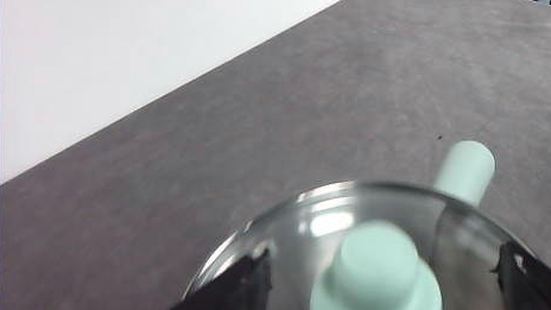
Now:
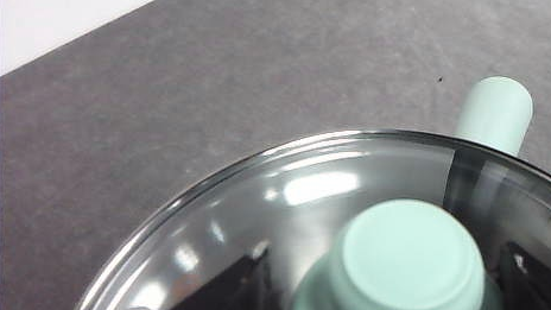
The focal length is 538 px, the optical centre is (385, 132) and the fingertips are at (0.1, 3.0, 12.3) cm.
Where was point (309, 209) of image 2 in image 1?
[328, 239]
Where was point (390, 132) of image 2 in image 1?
[381, 184]
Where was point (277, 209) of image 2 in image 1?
[307, 239]
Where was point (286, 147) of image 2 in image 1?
[310, 196]
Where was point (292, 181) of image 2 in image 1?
[314, 220]
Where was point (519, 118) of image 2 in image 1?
[482, 174]
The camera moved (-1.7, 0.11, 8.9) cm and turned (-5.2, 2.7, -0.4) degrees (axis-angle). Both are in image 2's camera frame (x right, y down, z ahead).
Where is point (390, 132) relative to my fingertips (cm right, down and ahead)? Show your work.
In image 1: (381, 184)
Lens distortion: small
Corrected for the turn = (381, 184) rotated by (5.2, -2.7, 0.4) degrees = (355, 135)
Disparity in x = 355 - 390 = -35 px
Pixels from centre = 355 - 385 = -30 px
Depth = (focal length × move right - pixels from centre × move ahead) / disparity = (538 × (-1.7) - (-30) × 8.9) / (-35) = (-914.6 - (-267)) / (-35) = -647.6 / (-35) = 18.5 cm
Right of the camera = (x - centre x) × depth / focal length = (390 - 385) × 18.5 / 538 = 0.2 cm
Down from the camera = (y - centre y) × depth / focal length = (132 - 132) × 18.5 / 538 = 0.0 cm
From the fingertips = (right, down, depth) - fingertips = (0.2, 0.0, 18.5) - (0.1, 3.0, 12.3) = (0.1, -3.0, 6.2) cm
Between the fingers? no
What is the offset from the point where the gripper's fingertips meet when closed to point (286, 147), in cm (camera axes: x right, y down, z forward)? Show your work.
In image 1: (310, 196)
Lens distortion: small
Corrected for the turn = (310, 196) rotated by (5.2, -2.7, 0.4) degrees = (284, 147)
Disparity in x = 284 - 286 = -2 px, too small to triangulate
Depth ≈ 18.6 cm
Right of the camera = (x - centre x) × depth / focal length = (286 - 385) × 18.6 / 538 = -3.4 cm
Down from the camera = (y - centre y) × depth / focal length = (147 - 132) × 18.6 / 538 = 0.5 cm
From the fingertips = (right, down, depth) - fingertips = (-3.4, 0.5, 18.6) - (0.1, 3.0, 12.3) = (-3.5, -2.5, 6.3) cm
Between the fingers? no
